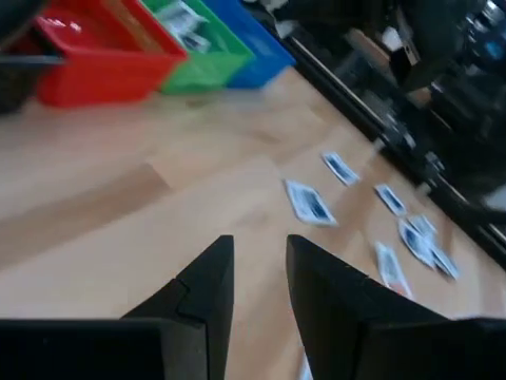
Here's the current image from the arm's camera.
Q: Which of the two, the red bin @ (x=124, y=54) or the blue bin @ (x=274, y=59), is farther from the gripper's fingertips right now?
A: The blue bin.
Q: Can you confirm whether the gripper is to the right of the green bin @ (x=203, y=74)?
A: Yes.
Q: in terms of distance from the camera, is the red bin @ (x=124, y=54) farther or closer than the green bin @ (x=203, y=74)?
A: Closer.
